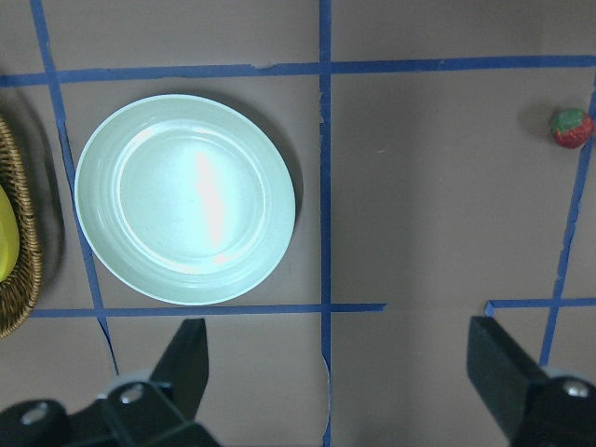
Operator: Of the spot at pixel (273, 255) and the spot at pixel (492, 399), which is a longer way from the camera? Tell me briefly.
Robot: Probably the spot at pixel (273, 255).
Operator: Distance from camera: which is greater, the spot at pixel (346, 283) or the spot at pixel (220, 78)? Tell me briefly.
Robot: The farther one is the spot at pixel (346, 283).
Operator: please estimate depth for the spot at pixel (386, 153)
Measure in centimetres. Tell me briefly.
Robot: Roughly 39.7 centimetres.
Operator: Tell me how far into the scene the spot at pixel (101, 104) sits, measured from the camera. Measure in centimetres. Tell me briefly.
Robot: Roughly 38.4 centimetres.
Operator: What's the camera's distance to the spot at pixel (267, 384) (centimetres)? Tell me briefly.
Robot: Around 48.8 centimetres.
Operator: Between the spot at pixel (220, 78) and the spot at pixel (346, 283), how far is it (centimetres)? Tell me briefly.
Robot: Estimated: 23.0 centimetres.
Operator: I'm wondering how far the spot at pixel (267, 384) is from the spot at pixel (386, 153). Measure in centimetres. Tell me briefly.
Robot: Close to 28.5 centimetres.
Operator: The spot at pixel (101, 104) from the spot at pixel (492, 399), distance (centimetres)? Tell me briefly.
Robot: It comes to 38.1 centimetres.
